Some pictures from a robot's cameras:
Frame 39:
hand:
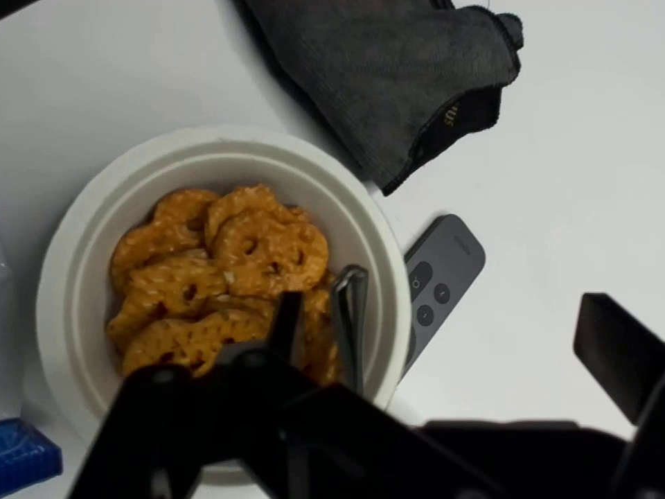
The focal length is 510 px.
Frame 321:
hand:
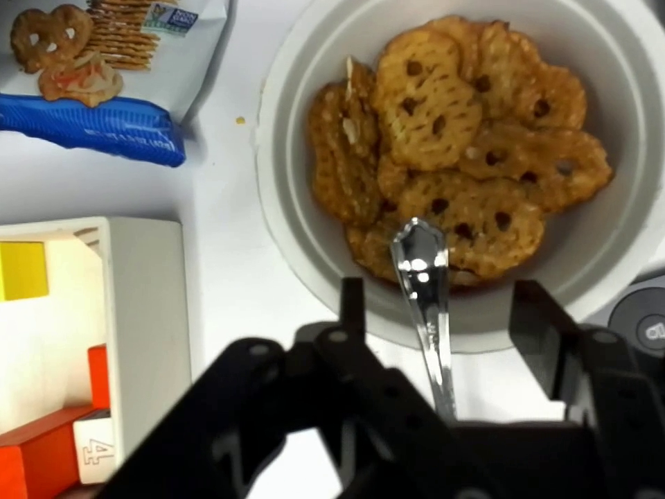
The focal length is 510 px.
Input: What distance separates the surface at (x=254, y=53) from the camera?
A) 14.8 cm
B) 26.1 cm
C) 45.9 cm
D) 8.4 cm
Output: B) 26.1 cm
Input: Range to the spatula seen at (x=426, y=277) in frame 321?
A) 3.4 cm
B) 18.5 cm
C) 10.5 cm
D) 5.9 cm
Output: B) 18.5 cm
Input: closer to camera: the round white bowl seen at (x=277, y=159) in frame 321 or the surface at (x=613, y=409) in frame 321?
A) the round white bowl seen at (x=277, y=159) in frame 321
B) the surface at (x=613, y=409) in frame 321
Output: B) the surface at (x=613, y=409) in frame 321
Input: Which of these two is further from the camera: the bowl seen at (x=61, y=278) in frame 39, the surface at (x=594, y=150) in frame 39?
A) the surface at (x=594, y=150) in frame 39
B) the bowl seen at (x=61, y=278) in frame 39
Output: A) the surface at (x=594, y=150) in frame 39
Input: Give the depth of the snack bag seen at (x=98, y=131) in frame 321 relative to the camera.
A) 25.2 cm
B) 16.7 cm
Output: A) 25.2 cm
